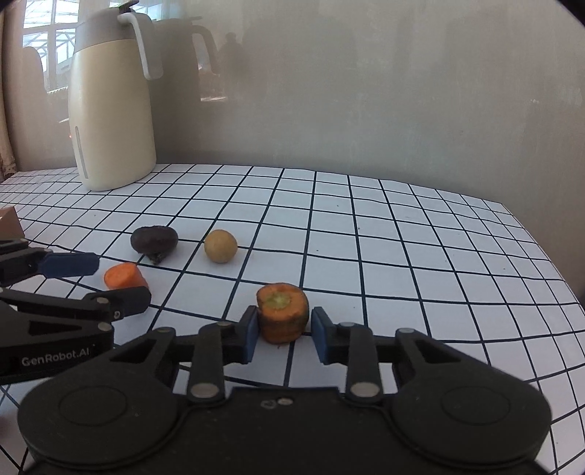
Query: Scanning this photo from bottom to top, which do you reach first, the jug at (116,53) or the small fruit at (220,246)?
Result: The small fruit.
Query: Splitting the image with a vertical line between the jug at (116,53) and the small fruit at (220,246), is the small fruit at (220,246) in the left or right part?
Result: Right.
Query: Is a left pan the correct fix for the jug at (116,53) being off-centre?
Result: Yes.
